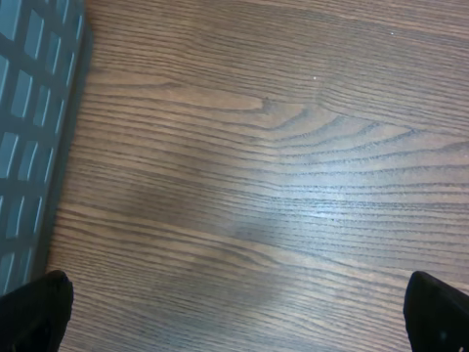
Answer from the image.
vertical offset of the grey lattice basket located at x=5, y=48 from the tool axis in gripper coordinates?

2.4 in up

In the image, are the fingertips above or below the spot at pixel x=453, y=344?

above

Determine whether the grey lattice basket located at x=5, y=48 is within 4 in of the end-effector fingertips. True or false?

false

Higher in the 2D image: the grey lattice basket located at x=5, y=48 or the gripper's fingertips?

the grey lattice basket located at x=5, y=48

